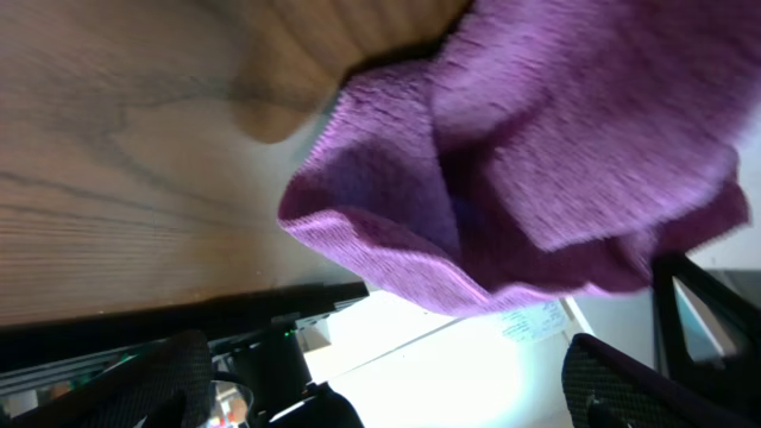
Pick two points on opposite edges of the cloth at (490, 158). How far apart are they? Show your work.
Physical size ≈ 12.3 cm
Opposite edges: (308, 158), (736, 158)
Size in the image = 736 − 308 = 428 px
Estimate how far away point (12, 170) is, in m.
0.10
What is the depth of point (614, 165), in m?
0.12
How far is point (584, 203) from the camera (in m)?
0.13
